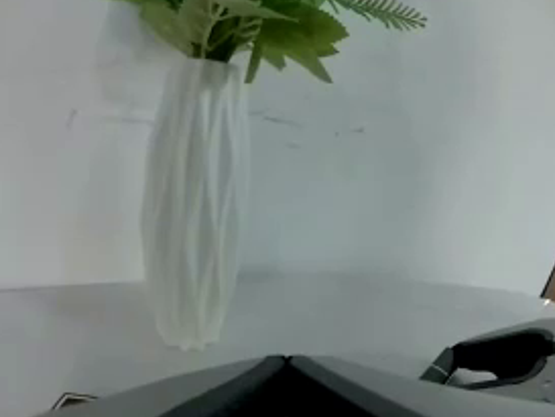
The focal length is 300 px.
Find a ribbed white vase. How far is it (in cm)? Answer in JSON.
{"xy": [194, 212], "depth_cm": 17.7}
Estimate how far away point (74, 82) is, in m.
0.21
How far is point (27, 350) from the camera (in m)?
0.18
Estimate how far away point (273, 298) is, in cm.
31.8
